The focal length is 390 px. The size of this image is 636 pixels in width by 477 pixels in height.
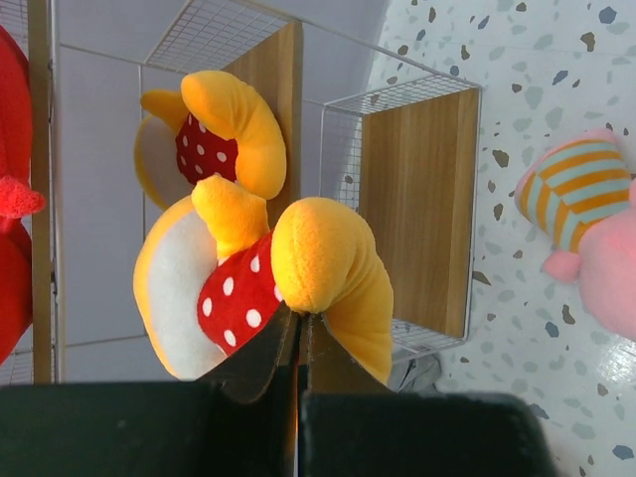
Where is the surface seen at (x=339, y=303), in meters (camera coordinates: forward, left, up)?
(0.142, -0.006, -0.023)

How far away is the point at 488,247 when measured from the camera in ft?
1.436

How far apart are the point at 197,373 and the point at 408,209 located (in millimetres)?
380

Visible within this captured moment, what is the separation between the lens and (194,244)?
188 mm

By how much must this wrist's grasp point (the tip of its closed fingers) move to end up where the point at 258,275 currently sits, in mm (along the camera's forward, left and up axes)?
(4, 18, 11)

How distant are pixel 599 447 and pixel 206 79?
456 millimetres

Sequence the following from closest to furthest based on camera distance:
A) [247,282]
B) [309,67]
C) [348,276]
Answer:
[348,276] < [247,282] < [309,67]

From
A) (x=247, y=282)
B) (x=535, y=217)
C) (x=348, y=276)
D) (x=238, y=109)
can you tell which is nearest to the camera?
(x=348, y=276)

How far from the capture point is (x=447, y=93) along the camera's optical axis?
470mm

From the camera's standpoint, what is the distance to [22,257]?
235mm

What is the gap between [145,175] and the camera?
34.2 cm

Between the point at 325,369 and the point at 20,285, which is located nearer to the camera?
the point at 325,369

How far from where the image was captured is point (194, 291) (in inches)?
7.40

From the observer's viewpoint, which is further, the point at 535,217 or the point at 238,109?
the point at 535,217

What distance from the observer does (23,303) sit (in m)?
0.220

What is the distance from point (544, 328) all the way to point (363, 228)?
1.099ft

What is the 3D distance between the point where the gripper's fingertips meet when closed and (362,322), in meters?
0.024

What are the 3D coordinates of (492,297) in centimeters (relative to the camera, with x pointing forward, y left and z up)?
(43.5, -19.0, -6.3)

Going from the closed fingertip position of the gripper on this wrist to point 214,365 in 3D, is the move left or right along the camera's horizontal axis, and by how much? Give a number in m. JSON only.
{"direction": "left", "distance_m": 0.047}

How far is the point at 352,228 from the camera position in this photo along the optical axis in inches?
5.39

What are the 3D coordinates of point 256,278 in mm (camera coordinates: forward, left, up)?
(153, 27, -15)

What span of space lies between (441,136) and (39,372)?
0.443m

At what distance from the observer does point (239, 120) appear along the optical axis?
271 millimetres

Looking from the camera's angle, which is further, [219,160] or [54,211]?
[219,160]

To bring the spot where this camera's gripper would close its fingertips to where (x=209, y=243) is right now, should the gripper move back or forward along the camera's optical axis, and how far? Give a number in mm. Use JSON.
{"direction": "forward", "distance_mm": 39}

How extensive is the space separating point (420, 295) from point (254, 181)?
307 mm

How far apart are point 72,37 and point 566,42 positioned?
489 millimetres
